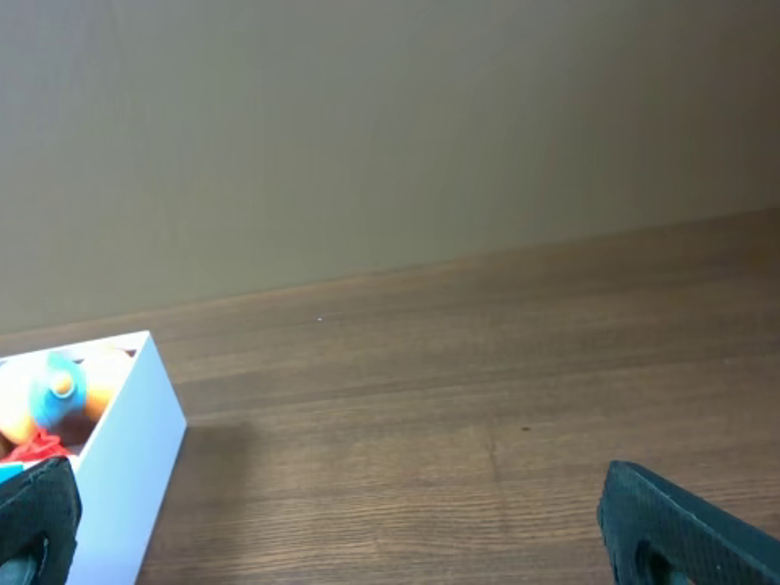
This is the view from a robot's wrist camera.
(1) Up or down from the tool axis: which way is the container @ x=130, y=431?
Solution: down
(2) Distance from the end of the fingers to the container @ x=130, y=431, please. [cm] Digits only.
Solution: 27.4
